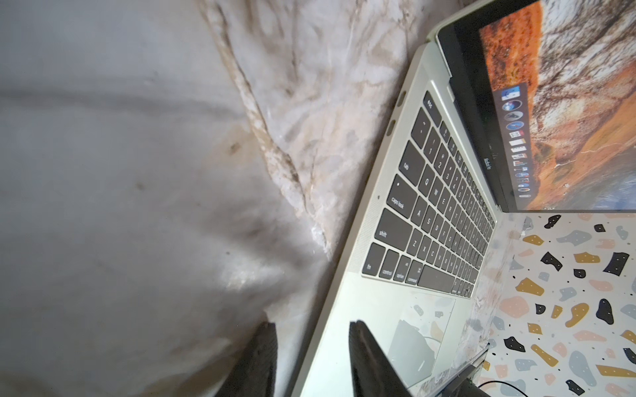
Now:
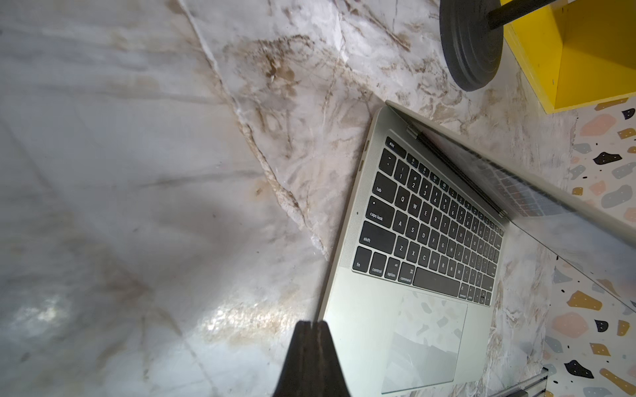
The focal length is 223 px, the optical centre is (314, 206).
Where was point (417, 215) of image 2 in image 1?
[436, 204]
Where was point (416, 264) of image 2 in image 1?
[424, 261]
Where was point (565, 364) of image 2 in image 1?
[504, 340]
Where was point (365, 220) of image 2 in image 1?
[384, 208]
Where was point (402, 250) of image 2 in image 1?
[415, 246]
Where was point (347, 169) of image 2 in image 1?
[369, 131]
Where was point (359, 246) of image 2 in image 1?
[373, 243]
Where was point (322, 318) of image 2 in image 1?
[318, 340]
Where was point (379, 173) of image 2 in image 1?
[409, 142]
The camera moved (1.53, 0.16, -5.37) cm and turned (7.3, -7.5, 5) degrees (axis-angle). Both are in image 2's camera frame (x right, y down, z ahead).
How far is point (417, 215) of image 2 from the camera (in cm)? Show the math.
In image 1: (436, 204)
Lens distortion: small
Corrected for the turn = (436, 204) rotated by (-7.3, 7.5, -5) degrees = (478, 221)
Shift in x = 478 - 417 = 61 px
Pixels from centre = 478 - 314 = 164 px
Depth = (focal length * move right - pixels from centre * move ahead) / shift = (223 * 1.53 - 164 * (-5.37)) / 61 = (341.19 - (-880.68)) / 61 = 1221.87 / 61 = 20.0 cm
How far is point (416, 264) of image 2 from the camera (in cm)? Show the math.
In image 1: (424, 261)
Lens distortion: small
Corrected for the turn = (424, 261) rotated by (-7.3, 7.5, -5) degrees = (475, 286)
Shift in x = 475 - 416 = 59 px
Pixels from centre = 475 - 314 = 161 px
Depth = (focal length * move right - pixels from centre * move ahead) / shift = (223 * 1.53 - 161 * (-5.37)) / 59 = (341.19 - (-864.57)) / 59 = 1205.76 / 59 = 20.4 cm
